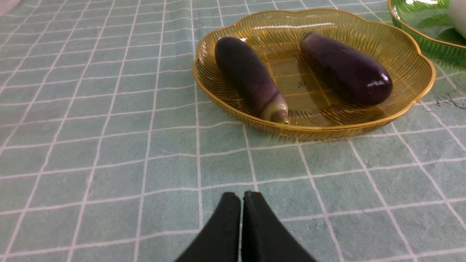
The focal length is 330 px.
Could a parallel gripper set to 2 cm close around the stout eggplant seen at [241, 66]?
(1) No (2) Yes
1

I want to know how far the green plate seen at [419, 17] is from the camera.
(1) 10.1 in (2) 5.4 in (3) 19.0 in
3

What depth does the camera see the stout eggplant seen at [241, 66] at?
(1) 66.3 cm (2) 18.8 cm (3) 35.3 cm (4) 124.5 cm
3

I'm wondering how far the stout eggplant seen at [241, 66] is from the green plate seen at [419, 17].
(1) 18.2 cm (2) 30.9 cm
2

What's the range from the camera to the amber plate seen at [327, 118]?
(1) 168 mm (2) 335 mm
2

